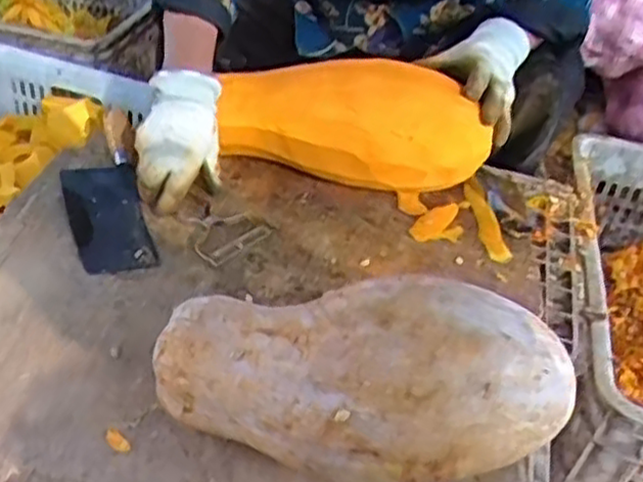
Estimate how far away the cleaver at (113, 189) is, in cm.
78.7
